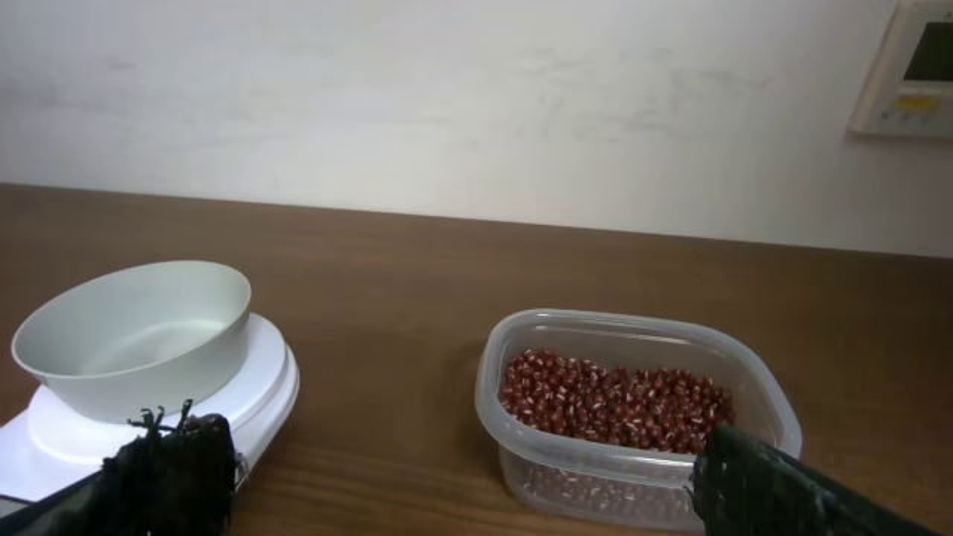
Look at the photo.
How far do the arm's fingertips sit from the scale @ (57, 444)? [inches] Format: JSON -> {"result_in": 11.4}
